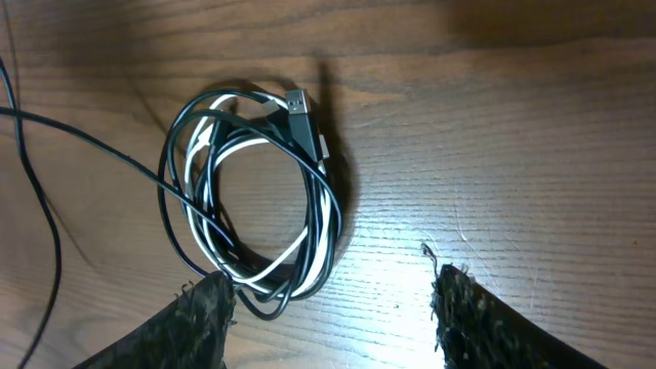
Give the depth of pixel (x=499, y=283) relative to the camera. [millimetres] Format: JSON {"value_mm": 187}
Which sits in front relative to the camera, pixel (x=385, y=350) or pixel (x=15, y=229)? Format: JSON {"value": "pixel (x=385, y=350)"}
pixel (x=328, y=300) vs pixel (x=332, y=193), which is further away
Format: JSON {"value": "pixel (x=328, y=300)"}
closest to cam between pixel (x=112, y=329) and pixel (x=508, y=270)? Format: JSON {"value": "pixel (x=508, y=270)"}
